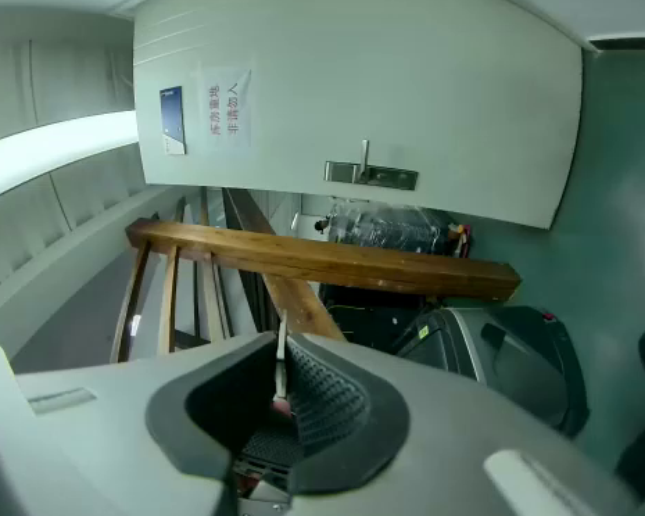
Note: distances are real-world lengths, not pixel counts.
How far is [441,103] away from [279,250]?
0.905m

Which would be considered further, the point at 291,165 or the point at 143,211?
the point at 143,211

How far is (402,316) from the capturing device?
5.478 feet

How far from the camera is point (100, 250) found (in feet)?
2.748

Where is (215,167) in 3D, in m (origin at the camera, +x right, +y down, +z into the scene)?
(-0.434, -0.370, 0.737)

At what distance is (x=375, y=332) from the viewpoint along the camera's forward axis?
5.136 feet

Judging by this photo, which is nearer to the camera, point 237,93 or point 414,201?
point 237,93

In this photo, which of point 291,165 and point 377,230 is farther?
point 377,230

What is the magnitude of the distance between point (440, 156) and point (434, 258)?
557mm

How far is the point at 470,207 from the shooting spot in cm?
77.6

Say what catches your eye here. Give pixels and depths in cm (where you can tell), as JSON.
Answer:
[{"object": "thin metal key", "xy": [280, 357]}, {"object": "lock", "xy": [371, 174], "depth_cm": 72.5}]

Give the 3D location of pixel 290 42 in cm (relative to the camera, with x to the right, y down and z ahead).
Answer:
(-8.2, -71.3, 48.1)

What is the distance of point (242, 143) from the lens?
2.243 feet

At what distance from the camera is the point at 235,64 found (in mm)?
515

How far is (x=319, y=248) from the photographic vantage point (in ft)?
3.410

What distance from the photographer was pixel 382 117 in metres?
0.620

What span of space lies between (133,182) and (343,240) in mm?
1719

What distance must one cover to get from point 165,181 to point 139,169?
86.0cm
